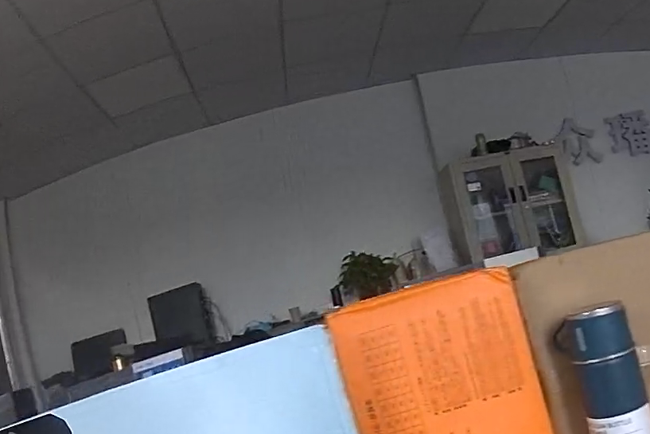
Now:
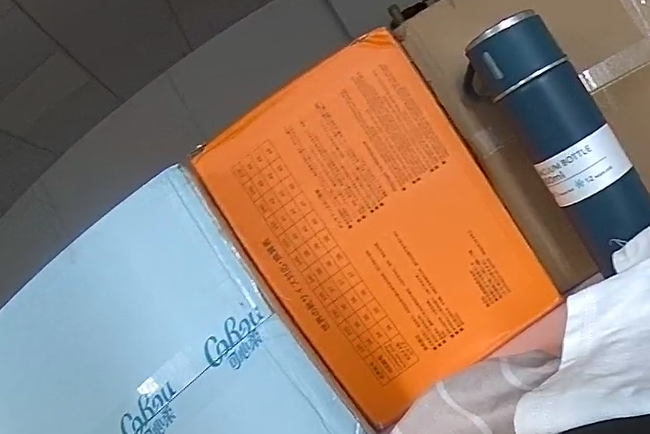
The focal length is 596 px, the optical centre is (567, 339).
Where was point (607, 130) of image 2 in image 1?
[647, 408]
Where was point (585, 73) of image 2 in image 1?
[643, 350]
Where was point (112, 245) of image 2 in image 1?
[257, 369]
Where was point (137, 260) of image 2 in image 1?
[273, 389]
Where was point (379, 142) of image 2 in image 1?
[477, 358]
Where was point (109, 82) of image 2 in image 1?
[204, 103]
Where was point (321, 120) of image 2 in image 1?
[437, 325]
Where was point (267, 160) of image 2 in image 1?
[387, 340]
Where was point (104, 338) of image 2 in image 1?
out of view
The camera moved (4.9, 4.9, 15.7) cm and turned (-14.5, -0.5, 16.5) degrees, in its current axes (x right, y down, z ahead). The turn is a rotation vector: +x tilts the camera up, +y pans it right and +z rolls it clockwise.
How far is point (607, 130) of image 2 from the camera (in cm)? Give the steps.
In image 1: (647, 408)
Lens distortion: too large to triangulate
Estimated depth ≈ 41.6 cm
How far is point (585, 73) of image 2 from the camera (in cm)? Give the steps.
In image 1: (643, 350)
Lens distortion: too large to triangulate
Estimated depth ≈ 46.8 cm
